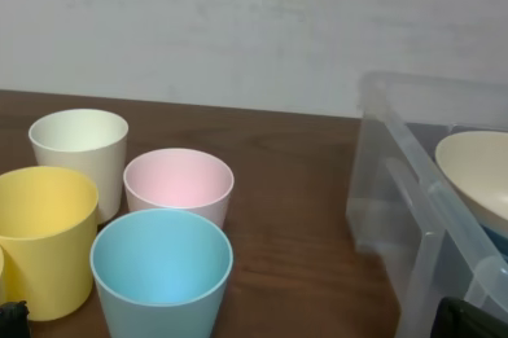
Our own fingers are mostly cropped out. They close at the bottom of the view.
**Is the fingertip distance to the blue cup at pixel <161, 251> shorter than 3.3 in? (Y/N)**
N

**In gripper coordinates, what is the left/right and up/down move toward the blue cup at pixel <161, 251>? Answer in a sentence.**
It's 0.040 m left and 0.093 m down in the gripper's frame.

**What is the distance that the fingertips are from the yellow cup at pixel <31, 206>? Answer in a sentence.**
The gap between the jaw tips and the yellow cup at pixel <31, 206> is about 0.242 m.

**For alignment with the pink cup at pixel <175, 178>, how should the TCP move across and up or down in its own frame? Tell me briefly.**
The gripper should go 0.038 m left and 0.078 m down.

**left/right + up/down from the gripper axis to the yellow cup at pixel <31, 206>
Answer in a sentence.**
It's 0.135 m left and 0.079 m down in the gripper's frame.

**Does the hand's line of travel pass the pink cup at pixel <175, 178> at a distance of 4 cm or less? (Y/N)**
N

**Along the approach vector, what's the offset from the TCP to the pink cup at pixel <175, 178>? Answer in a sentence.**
The fingertips would come level with the pink cup at pixel <175, 178> after a forward move of 0.228 m.

